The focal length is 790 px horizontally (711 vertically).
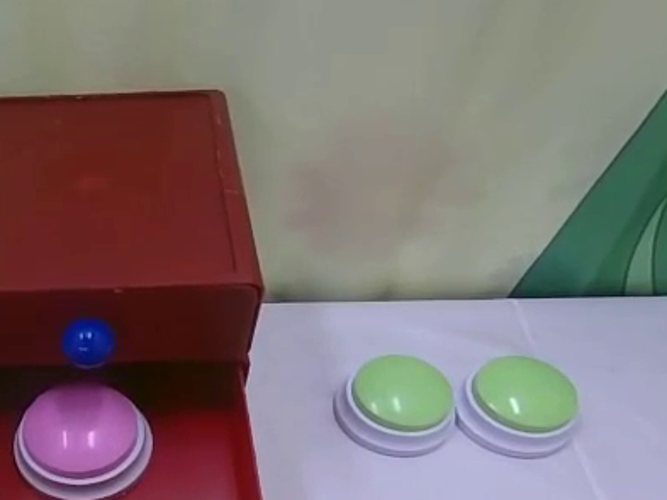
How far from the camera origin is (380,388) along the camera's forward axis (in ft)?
2.081

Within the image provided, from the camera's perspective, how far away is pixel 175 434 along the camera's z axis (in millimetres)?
500

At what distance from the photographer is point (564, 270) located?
0.783 meters

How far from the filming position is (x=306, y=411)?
0.622 m

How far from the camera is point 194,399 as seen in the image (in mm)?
514

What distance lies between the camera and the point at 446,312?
29.28 inches

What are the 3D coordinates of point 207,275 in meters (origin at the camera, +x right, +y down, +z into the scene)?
(-0.066, 0.014, 0.426)

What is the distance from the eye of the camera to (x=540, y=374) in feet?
2.160

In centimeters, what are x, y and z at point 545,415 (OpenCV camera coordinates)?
(15.3, 13.9, 64.5)

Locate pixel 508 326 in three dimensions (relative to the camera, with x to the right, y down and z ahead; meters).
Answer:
(0.143, 0.074, 0.740)

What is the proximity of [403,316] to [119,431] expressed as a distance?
13.05 inches

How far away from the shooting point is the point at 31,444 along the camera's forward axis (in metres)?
0.441

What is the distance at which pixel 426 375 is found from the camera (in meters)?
0.646
